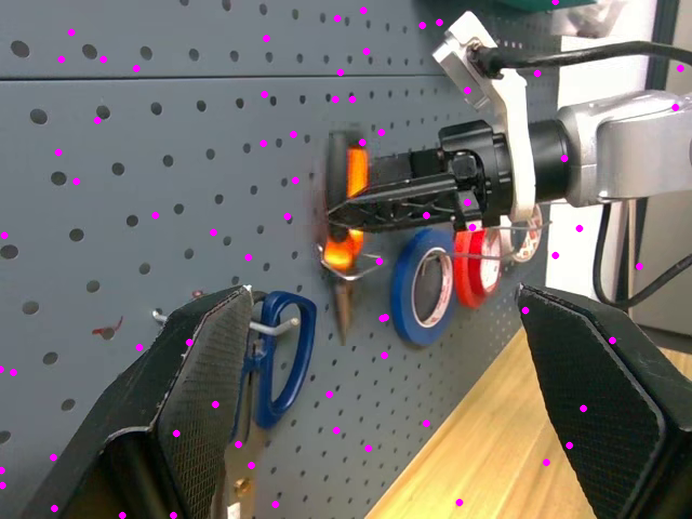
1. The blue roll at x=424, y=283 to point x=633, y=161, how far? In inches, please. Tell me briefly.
Straight line: 8.3 in.
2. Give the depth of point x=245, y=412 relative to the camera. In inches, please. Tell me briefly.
10.4 in from the camera.
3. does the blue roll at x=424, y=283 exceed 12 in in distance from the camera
yes
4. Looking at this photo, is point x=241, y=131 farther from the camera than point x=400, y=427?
no
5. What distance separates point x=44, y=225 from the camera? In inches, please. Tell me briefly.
Around 7.0 in.
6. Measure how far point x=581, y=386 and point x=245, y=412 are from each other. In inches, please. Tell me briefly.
About 8.9 in, straight-line.
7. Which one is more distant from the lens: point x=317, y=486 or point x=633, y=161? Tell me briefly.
The more distant is point x=317, y=486.
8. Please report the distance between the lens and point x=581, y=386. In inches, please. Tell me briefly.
Approximately 3.0 in.
